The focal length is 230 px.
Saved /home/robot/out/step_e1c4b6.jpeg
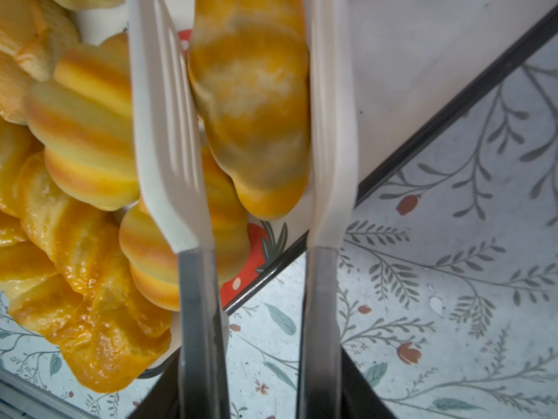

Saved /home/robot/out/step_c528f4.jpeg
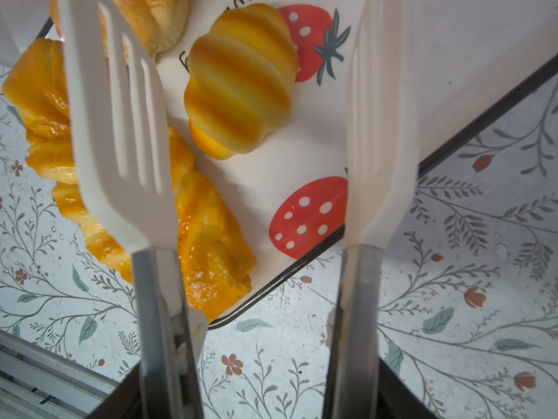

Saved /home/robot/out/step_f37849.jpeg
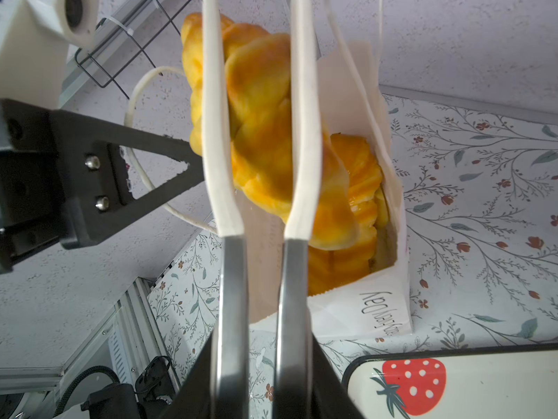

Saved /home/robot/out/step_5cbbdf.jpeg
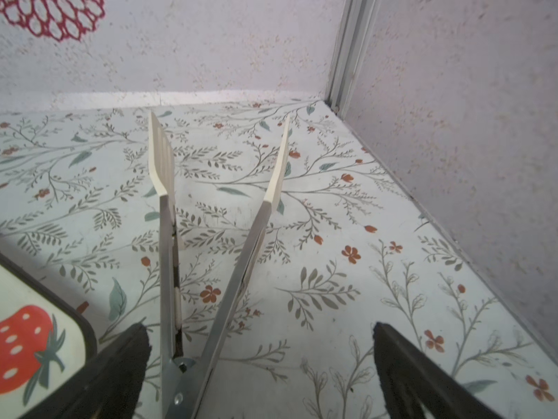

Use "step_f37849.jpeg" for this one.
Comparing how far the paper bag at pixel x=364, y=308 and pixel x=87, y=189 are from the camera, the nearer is pixel x=87, y=189.
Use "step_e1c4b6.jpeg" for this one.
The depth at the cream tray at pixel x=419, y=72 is eleven centimetres.
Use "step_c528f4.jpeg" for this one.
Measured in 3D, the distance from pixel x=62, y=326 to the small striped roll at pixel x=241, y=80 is twenty-eight centimetres.
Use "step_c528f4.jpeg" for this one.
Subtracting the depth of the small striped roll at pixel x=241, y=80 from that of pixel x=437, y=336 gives five centimetres.
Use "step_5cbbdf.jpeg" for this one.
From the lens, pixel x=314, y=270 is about twenty-one centimetres away.
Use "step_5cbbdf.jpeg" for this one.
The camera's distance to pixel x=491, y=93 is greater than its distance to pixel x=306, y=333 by eight centimetres.
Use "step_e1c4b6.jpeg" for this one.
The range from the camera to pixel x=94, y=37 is fourteen centimetres.
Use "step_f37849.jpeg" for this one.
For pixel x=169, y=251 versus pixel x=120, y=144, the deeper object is pixel x=169, y=251.
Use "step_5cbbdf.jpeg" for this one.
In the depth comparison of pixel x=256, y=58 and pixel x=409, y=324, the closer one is pixel x=409, y=324.
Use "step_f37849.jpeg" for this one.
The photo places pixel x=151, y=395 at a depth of forty-three centimetres.
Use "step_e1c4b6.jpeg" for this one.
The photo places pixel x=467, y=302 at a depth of thirteen centimetres.
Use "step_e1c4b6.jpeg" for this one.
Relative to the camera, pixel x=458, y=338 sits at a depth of thirteen centimetres.
